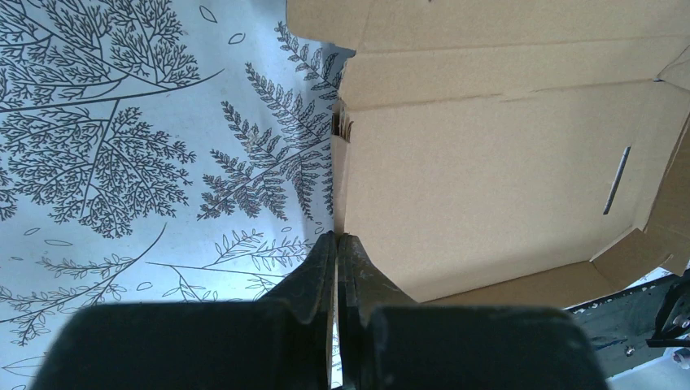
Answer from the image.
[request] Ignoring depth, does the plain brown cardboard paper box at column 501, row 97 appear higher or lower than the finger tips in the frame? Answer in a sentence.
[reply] The plain brown cardboard paper box at column 501, row 97 is higher in the frame.
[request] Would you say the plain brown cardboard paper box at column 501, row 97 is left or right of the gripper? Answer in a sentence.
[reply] To bring the tool in line with the plain brown cardboard paper box at column 501, row 97, nudge it right.
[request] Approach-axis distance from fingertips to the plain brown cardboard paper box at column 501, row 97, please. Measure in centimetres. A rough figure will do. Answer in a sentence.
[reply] The along-axis distance from the fingertips to the plain brown cardboard paper box at column 501, row 97 works out to 7 cm.
